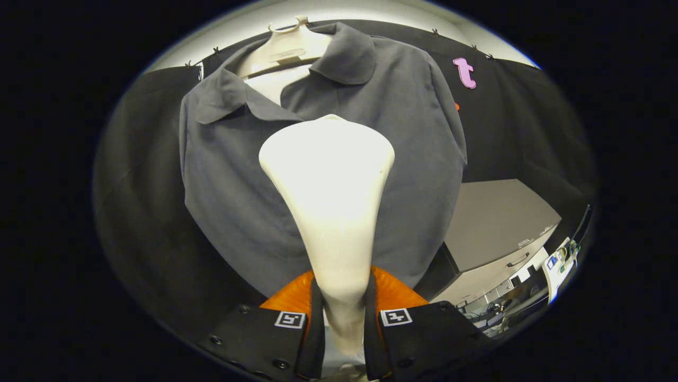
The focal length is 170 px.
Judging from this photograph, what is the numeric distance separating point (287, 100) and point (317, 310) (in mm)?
227

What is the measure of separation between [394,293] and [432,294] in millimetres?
366

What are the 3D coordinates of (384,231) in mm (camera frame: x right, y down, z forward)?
(64, 60, 261)

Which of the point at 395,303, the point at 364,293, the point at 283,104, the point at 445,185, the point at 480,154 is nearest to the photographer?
the point at 395,303

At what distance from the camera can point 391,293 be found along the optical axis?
3.55 inches

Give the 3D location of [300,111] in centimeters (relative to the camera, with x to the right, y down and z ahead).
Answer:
(-5.1, -11.7, 17.6)

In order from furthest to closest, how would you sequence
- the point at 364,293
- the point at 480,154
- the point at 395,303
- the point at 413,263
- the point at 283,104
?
the point at 480,154, the point at 413,263, the point at 283,104, the point at 364,293, the point at 395,303

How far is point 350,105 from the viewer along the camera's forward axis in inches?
6.90

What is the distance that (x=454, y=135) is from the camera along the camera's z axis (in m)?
0.20

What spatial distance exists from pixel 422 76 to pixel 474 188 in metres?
0.47

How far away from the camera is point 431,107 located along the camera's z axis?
18.6cm

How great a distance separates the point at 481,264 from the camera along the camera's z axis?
0.23 meters

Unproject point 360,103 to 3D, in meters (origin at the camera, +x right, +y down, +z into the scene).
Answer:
(0.019, -0.126, 0.174)

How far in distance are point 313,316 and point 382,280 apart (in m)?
0.06

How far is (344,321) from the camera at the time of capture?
0.10m

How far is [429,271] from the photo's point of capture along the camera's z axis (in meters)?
0.34

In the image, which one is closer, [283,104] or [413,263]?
[283,104]

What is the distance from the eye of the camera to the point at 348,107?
0.18 m

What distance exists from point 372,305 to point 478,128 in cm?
130.6

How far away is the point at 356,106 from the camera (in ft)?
0.57

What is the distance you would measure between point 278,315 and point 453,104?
0.31 meters

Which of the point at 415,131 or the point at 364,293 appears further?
the point at 415,131

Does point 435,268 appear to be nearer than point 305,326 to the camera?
No
